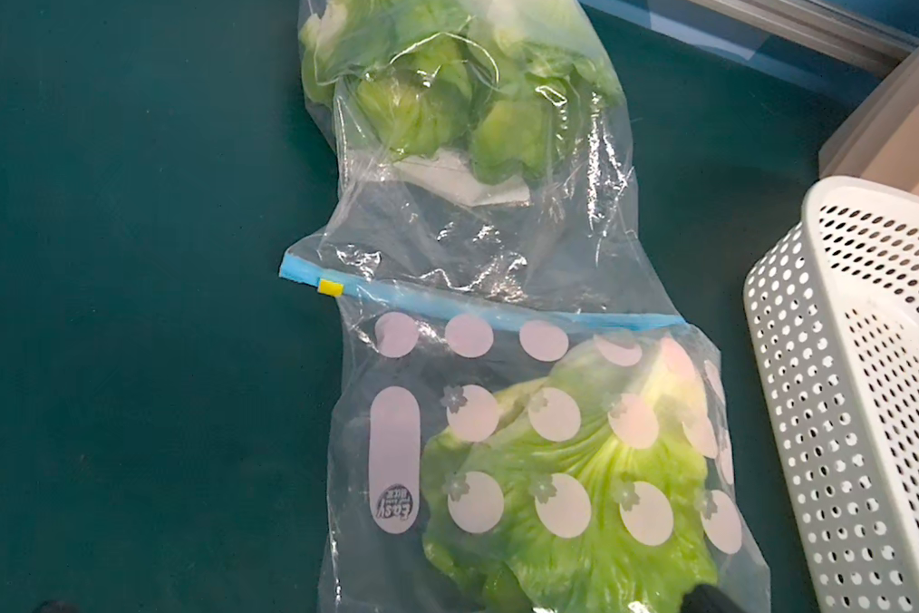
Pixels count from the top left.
remaining TCP advance to the blue zip strip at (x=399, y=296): 22.9 cm
the blue zip strip left-right relation to gripper: right
